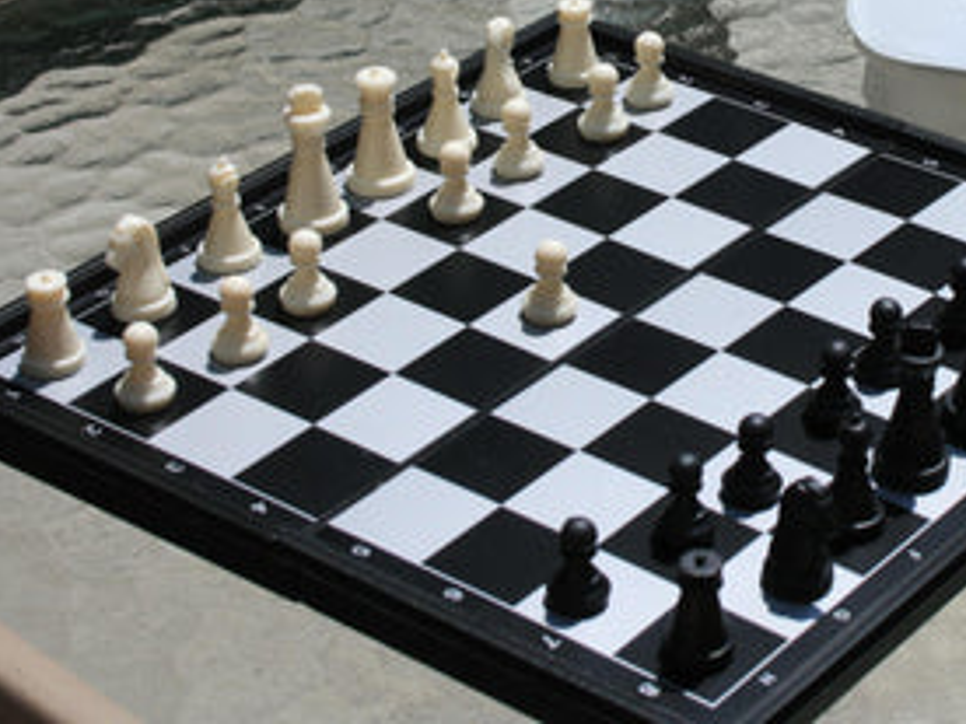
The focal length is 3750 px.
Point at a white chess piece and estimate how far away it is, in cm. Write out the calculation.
Location: (309, 166)
Opposite edges: (306, 85), (320, 232)
Apparent size = √((320 - 306)² + (232 - 85)²) = 148 px
Physical size ≈ 3.6 cm
Depth = focal length · physical size / apparent size = 3750 · 3.6 / 148 = 91.2 cm
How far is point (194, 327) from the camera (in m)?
0.875
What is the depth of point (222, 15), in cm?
104.4
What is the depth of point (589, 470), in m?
0.827
